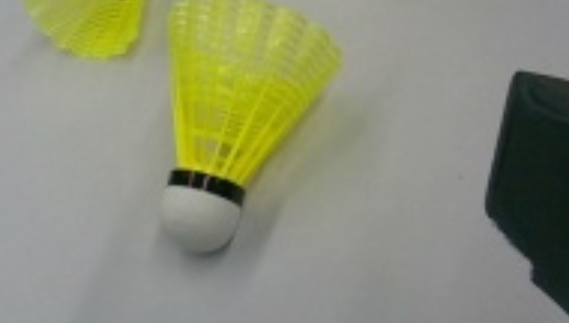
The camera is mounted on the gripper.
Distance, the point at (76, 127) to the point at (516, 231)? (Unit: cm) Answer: About 21.7 centimeters
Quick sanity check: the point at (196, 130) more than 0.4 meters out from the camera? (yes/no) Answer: No
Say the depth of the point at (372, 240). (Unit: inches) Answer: About 8.7 inches
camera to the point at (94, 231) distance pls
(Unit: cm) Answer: About 24.0 centimeters
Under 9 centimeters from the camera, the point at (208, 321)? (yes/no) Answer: No
